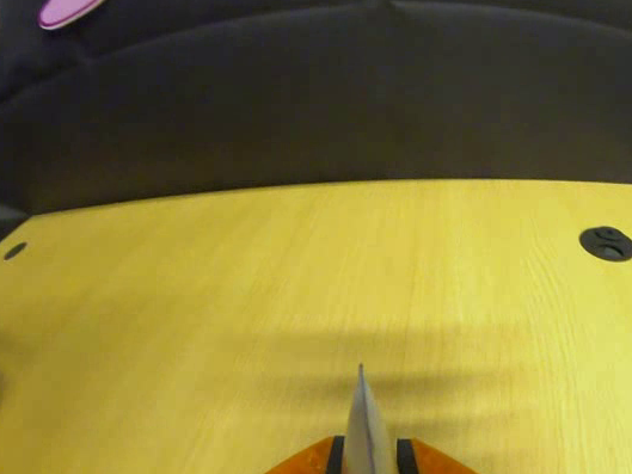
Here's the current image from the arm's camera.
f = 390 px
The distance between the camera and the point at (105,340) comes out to 28.6 cm.
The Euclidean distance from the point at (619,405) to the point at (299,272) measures 26.4 cm.
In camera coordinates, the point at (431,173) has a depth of 40.3 cm.
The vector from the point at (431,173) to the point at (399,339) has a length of 24.1 cm.
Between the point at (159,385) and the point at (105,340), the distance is 9.0 cm.
